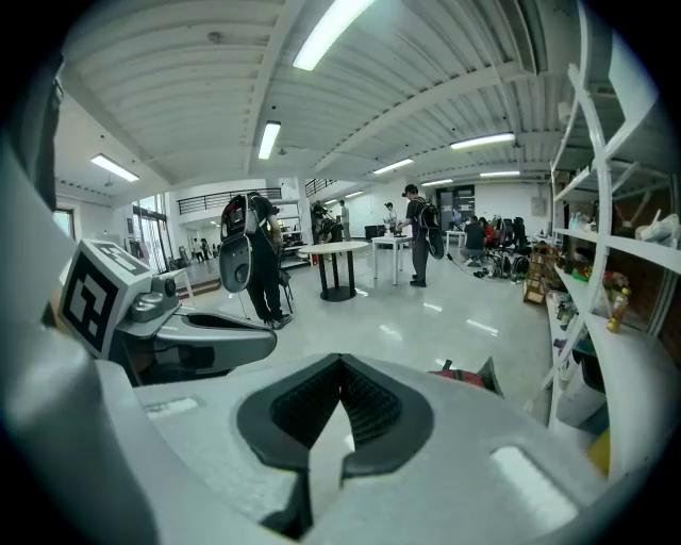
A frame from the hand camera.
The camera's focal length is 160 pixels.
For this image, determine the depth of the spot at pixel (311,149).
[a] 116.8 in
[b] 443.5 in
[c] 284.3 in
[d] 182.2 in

a

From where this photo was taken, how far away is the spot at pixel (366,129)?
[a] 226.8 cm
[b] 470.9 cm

a

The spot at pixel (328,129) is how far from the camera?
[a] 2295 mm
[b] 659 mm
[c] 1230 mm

a

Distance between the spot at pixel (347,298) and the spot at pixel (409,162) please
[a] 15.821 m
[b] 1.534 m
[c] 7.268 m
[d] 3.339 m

d

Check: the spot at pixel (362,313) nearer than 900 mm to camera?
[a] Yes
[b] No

b

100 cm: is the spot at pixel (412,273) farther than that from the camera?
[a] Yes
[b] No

a

